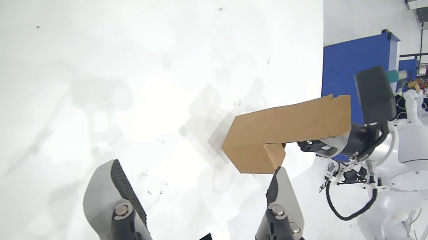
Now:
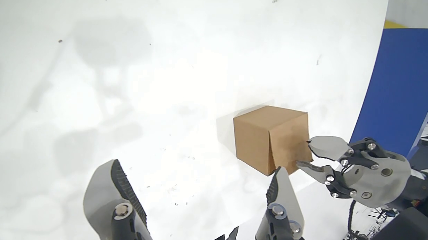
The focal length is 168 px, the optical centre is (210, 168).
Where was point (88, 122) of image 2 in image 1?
[57, 97]
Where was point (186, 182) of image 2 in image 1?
[158, 167]
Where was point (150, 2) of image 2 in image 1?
[115, 4]
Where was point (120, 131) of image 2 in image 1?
[88, 108]
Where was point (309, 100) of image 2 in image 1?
[268, 95]
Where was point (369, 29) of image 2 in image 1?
[310, 37]
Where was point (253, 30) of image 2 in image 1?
[205, 32]
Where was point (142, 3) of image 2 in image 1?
[108, 4]
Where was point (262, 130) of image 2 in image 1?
moved
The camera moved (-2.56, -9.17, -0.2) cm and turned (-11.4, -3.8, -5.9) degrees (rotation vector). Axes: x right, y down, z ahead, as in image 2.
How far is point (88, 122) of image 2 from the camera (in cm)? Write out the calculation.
Same point in image 1: (57, 97)
Lens distortion: too large to triangulate
Estimated depth ≈ 18.4 cm
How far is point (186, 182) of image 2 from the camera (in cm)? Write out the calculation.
Same point in image 1: (158, 167)
Lens distortion: small
With the camera's turn undone = (158, 167) rotated by (11.4, 3.8, 5.9) degrees = (171, 129)
Disparity in y = 129 − 182 = -53 px
Pixels from centre = 129 − 168 = -39 px
Depth = (focal length × move down − pixels from centre × move ahead) / disparity = (168 × (-9.17) − (-39) × (-0.2)) / (-53) = (-1540.56 − 7.8) / (-53) = -1548.36 / (-53) = 29.2 cm
